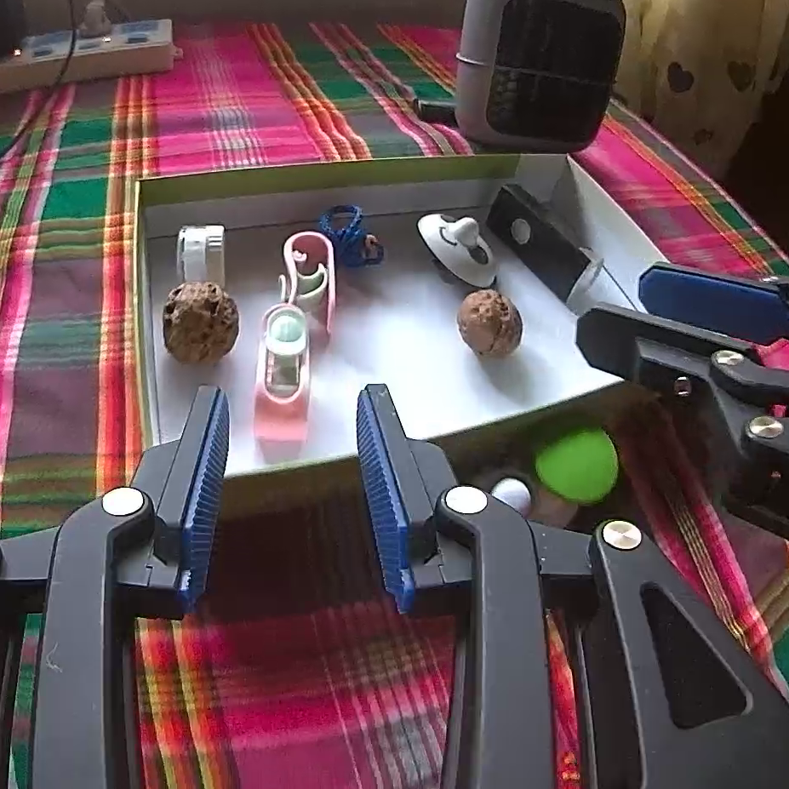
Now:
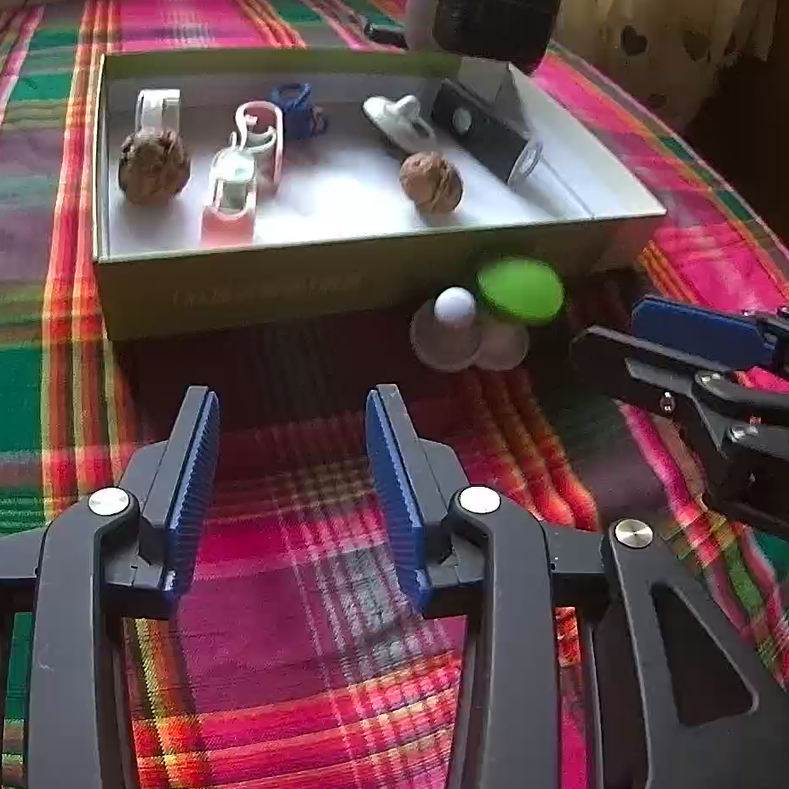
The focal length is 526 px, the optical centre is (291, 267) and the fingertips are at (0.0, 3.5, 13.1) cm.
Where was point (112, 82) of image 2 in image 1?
[150, 206]
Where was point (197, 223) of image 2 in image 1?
[250, 401]
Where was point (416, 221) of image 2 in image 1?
[476, 373]
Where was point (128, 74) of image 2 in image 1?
[166, 199]
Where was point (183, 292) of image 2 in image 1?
[238, 497]
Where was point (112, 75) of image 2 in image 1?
[150, 199]
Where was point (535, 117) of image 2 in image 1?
[594, 218]
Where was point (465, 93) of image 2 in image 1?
[523, 198]
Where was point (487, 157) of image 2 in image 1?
[546, 270]
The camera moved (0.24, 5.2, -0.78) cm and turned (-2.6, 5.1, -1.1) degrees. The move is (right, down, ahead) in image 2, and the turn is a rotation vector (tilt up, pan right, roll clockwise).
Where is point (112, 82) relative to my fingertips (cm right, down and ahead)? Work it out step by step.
Match in image 1: (150, 206)
Lens distortion: too large to triangulate
Depth by eye ≈ 23.8 cm
Right of the camera ≈ -8.8 cm
Down from the camera ≈ -9.1 cm
From the fingertips = (right, down, depth) − fingertips = (-8.8, -9.1, 23.8) − (0.0, 3.5, 13.1) = (-8.8, -12.6, 10.7) cm
Is that point where the fingertips would close? no
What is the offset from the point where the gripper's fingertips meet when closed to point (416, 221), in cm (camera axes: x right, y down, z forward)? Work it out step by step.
Match in image 1: (476, 373)
Lens distortion: small
Without the rotation = (476, 373) rotated by (2.6, -5.1, 1.1) degrees = (422, 349)
Disparity in y = 349 − 221 = 128 px
Pixels from centre = 349 − 267 = 82 px
Depth = (focal length × move down − pixels from centre × move ahead) ÷ disparity = (526 × 5.2 − 82 × (-0.78)) ÷ 128 = (2735.2 − (-63.96)) ÷ 128 = 2799.16 ÷ 128 = 21.9 cm
Right of the camera = (x − centre x) × depth ÷ focal length = (416 − 291) × 21.9 ÷ 526 = 5.2 cm
Down from the camera = (y − centre y) × depth ÷ focal length = (221 − 267) × 21.9 ÷ 526 = -1.9 cm
From the fingertips = (right, down, depth) − fingertips = (5.2, -1.9, 21.9) − (0.0, 3.5, 13.1) = (5.2, -5.4, 8.8) cm
Is that point where the fingertips would close? no
